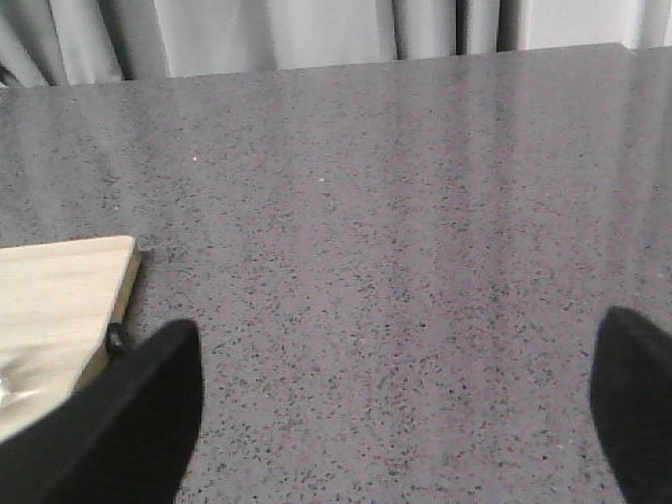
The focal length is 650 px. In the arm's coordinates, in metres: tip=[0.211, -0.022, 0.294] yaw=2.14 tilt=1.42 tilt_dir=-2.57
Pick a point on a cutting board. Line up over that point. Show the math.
Cutting board: pixel (44, 302)
Spot straight below the gripper: below the picture
Error right in the picture: about -0.212 m
Error up in the picture: about 0.216 m
Picture right, in the arm's axes = (cos(yaw), sin(yaw)) = (cos(2.14), sin(2.14)) = (-0.539, 0.842)
Picture up, in the arm's axes = (-sin(yaw), cos(yaw)) = (-0.842, -0.539)
Move = error right * picture right + error up * picture up = -0.212 * (-0.539, 0.842) + 0.216 * (-0.842, -0.539) = (-0.068, -0.295) m
Target = tip + move = (0.211, -0.022) + (-0.068, -0.295) = (0.143, -0.317) m
Length of the move = sqrt((-0.068)^2 + (-0.295)^2) = 0.303 m
Lined up to begin with (within 0.02 m)? 0.303 >= 0.02, so no
